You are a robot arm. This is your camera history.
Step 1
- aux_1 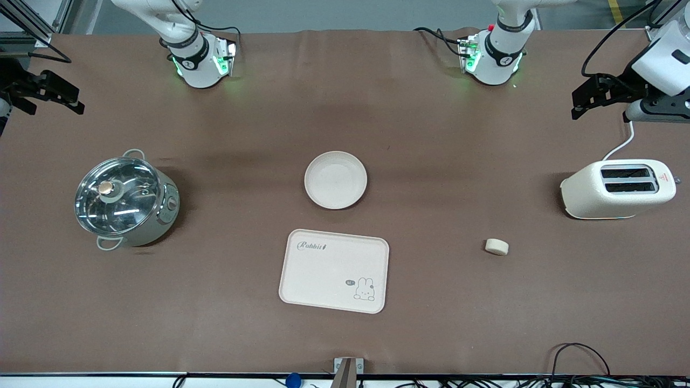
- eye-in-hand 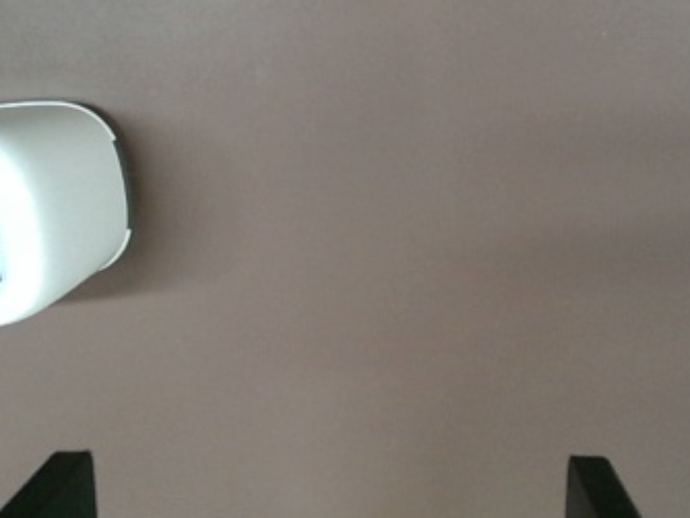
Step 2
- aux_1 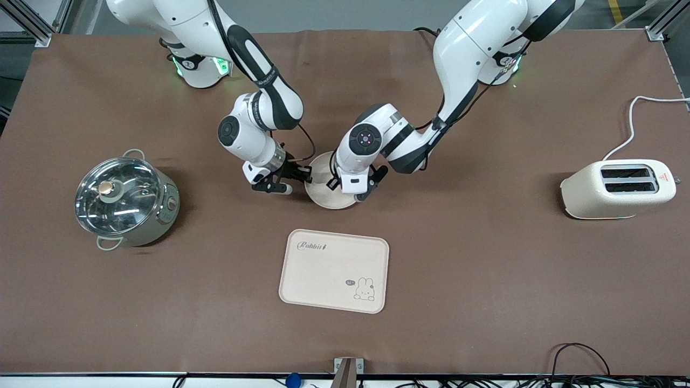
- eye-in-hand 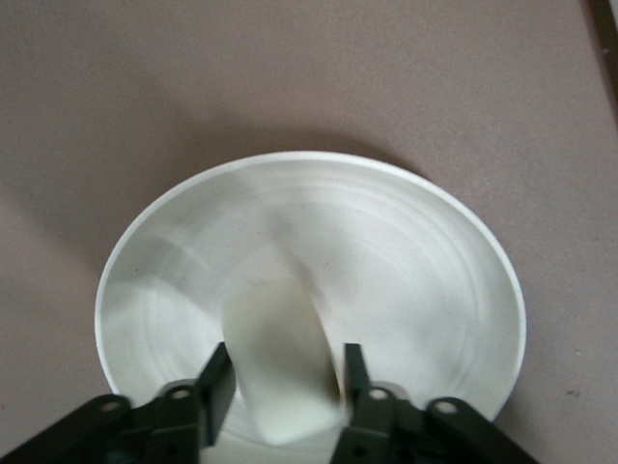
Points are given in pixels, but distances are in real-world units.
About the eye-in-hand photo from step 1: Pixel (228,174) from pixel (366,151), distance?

4.3 inches

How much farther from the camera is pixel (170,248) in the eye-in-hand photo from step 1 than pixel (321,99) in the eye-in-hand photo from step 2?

19.4 inches

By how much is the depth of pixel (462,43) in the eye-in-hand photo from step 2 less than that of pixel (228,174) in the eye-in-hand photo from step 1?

19.0 inches

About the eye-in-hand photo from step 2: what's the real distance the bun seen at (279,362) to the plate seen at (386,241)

2.7 inches

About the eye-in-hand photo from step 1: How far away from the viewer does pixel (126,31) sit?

23.8 inches

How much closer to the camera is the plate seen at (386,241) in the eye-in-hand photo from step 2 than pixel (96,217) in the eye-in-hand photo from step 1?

15.6 inches

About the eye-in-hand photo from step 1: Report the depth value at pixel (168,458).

27.4 inches

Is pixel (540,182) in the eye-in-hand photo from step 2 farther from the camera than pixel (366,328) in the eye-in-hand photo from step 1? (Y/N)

N

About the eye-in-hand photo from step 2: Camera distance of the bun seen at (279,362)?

5.7 inches

